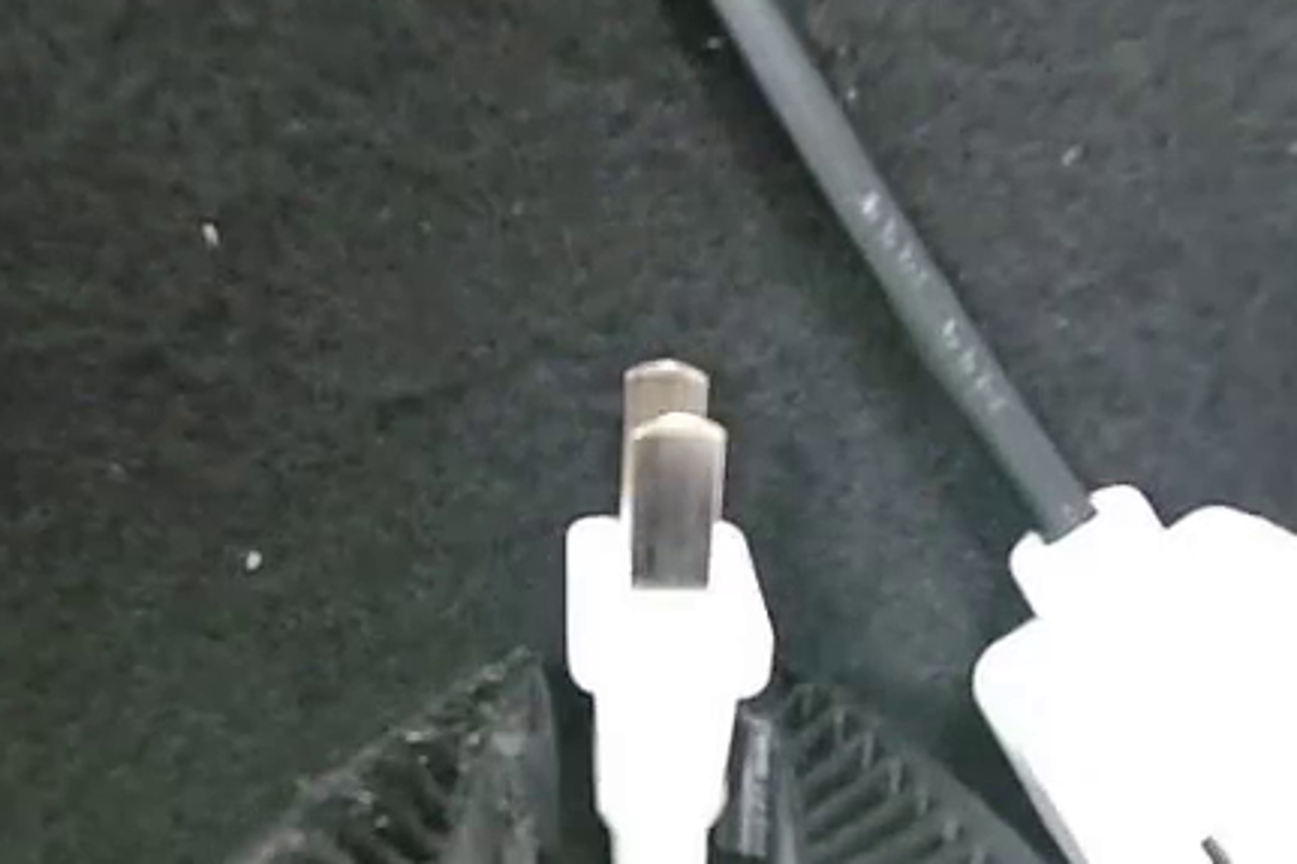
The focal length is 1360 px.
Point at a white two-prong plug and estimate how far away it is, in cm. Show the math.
Position in the image: (666, 606)
Edges: (570, 674), (768, 674)
Apparent span = 768 - 570 = 198 px
Real span ≈ 1.6 cm
Distance from the camera = focal length · real span / apparent span = 1360 · 1.6 / 198 = 11.0 cm
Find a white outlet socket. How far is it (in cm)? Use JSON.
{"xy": [1286, 835], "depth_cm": 10.5}
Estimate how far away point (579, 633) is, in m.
0.110
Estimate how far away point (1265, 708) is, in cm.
10.4
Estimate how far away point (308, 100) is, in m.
0.107
